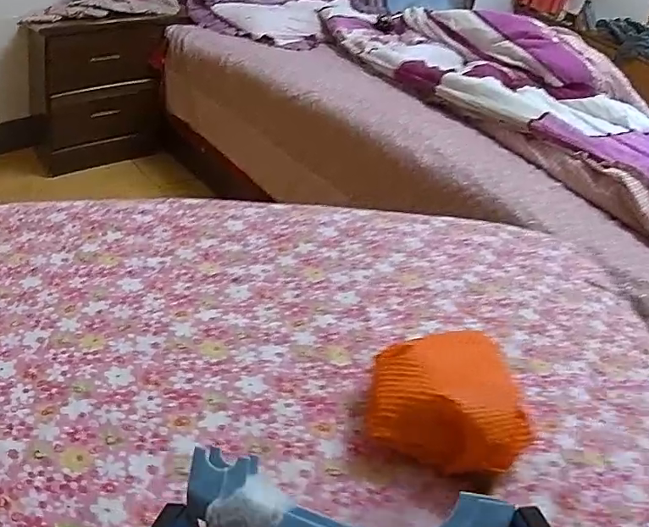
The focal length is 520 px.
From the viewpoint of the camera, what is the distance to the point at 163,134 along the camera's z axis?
5.707ft

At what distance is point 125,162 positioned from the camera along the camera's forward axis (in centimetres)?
169.3

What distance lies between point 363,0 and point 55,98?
144.4 cm

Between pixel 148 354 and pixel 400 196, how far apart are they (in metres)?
0.775

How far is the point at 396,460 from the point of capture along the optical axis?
8.08 inches

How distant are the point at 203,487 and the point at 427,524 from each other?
0.117 metres

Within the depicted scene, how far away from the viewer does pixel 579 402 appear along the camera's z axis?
0.257 meters

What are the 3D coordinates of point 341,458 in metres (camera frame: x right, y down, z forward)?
(0.006, 0.079, 0.202)

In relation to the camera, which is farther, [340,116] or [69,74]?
[69,74]

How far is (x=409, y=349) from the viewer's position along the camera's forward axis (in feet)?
0.720

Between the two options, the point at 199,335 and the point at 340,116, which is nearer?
the point at 199,335

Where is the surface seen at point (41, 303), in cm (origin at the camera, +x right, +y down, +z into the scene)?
(-15.1, 1.5, 25.0)

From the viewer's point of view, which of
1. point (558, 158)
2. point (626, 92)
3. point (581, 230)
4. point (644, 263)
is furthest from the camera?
point (626, 92)

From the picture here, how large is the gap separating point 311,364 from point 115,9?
164.5 centimetres

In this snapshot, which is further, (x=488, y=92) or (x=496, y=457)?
(x=488, y=92)

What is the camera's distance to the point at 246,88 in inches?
50.24

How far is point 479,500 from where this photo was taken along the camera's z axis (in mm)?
100

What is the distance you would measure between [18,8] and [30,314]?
1789 mm

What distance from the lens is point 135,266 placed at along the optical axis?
0.944 ft

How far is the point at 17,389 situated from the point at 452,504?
198 millimetres

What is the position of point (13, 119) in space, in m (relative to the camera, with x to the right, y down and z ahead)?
(-1.141, -0.593, 1.647)

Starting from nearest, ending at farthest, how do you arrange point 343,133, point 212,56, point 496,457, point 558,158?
point 496,457 → point 558,158 → point 343,133 → point 212,56

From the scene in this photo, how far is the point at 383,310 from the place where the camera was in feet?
0.952
